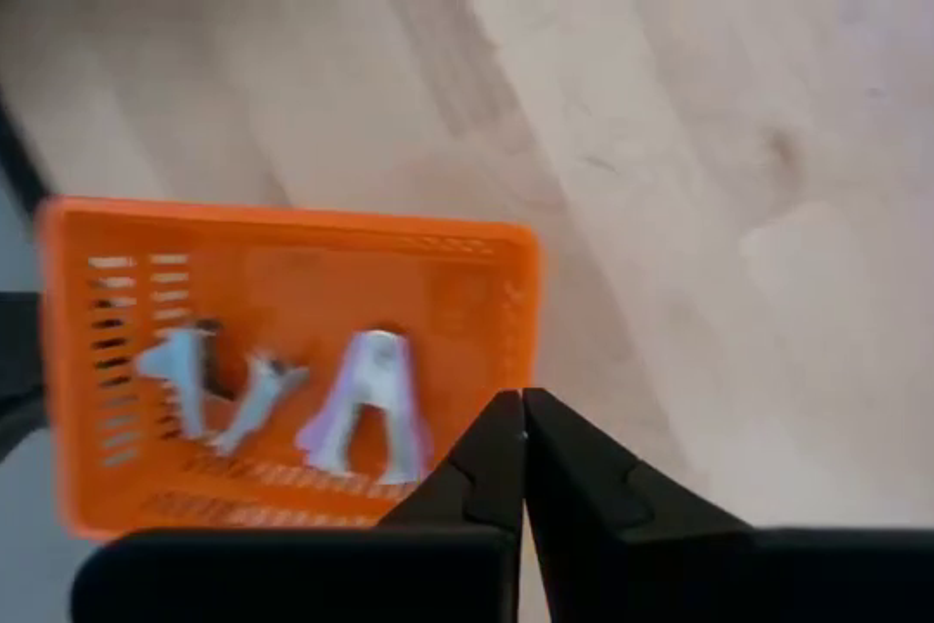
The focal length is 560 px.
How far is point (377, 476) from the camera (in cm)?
21.8
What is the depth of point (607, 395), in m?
0.212
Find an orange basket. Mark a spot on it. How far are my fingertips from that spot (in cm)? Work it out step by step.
Where the fingertips would meet: at (518, 410), depth ≈ 10.9 cm
Orange basket: at (301, 276), depth ≈ 21.9 cm
Ahead = object depth - fingertip depth = 21.9 - 10.9 = 11.0 cm
Right of the fingertips ≈ -7.4 cm
Down from the fingertips ≈ -3.4 cm
Distance = √(ahead² + right² + down²) = √(11.0² + (-7.4)² + (-3.4)²) = 13.7 cm
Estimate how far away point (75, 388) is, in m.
0.182
